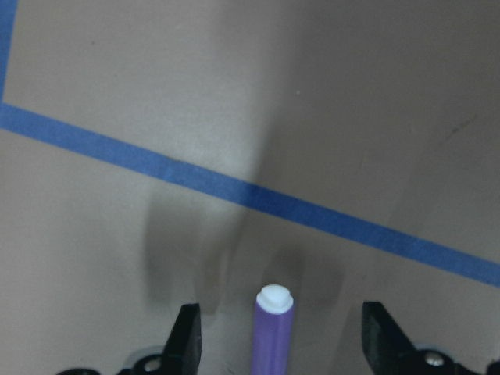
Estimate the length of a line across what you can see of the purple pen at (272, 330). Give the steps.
Real size: about 1.6 cm
Opposite edges: (253, 329), (290, 331)
Size in pixels = sqrt((290 - 253)^2 + (331 - 329)^2) = 37 px
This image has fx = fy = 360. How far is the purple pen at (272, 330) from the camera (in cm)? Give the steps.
Distance = focal length * real size / size in pixels = 360 * 1.6 / 37 = 15.6 cm
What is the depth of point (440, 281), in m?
0.155
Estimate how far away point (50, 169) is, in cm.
14.3
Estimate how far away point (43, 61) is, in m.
0.133
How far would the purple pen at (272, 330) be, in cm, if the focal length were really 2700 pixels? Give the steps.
Distance = focal length * real size / size in pixels = 2700 * 1.6 / 37 = 116.8 cm
